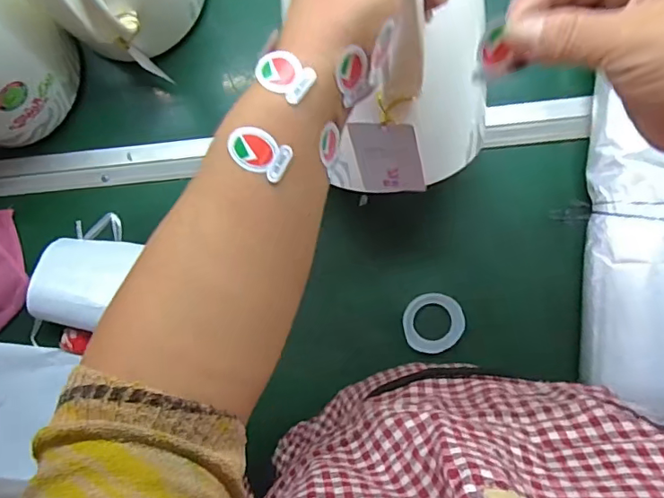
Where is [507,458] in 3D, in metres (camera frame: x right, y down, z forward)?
(0.088, 0.107, 0.281)

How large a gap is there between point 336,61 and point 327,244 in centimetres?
33.1

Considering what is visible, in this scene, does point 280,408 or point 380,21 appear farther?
point 280,408

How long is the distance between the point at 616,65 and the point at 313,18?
0.129m

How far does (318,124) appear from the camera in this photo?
0.254 meters

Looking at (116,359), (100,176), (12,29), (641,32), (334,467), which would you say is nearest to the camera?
(641,32)

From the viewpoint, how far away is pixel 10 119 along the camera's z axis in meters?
0.489

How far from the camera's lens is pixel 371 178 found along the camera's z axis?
418 millimetres

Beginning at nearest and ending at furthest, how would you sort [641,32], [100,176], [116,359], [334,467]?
1. [641,32]
2. [116,359]
3. [334,467]
4. [100,176]

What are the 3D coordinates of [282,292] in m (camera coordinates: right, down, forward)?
(-0.028, 0.022, 0.271)

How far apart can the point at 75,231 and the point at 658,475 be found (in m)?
0.531

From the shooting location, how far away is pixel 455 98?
1.323 feet

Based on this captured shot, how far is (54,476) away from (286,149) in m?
0.181

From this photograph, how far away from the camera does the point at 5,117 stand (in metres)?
0.487

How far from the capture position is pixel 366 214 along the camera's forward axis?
55.3 centimetres

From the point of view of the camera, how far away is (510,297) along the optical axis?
531mm

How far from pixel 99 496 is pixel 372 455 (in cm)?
16.7

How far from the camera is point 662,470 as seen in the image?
0.894ft

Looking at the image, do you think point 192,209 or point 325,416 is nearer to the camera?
point 192,209

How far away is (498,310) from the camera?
0.527 metres

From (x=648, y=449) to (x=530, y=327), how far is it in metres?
0.242

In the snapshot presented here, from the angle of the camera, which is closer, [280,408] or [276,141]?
[276,141]

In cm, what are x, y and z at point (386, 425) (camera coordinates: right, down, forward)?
(3.1, 10.9, 33.0)
